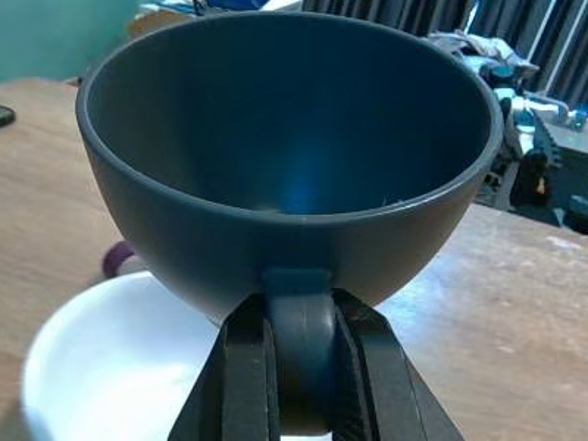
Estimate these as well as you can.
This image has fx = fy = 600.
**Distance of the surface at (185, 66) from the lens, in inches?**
It's about 6.4 inches away.

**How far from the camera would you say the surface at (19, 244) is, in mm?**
It's about 349 millimeters away.

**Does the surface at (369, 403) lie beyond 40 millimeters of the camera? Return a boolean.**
true

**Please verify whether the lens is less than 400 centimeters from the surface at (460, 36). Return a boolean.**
true

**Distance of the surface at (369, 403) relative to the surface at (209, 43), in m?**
Estimated: 0.120 meters.

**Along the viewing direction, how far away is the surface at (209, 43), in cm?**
Estimated at 16.5 centimeters.

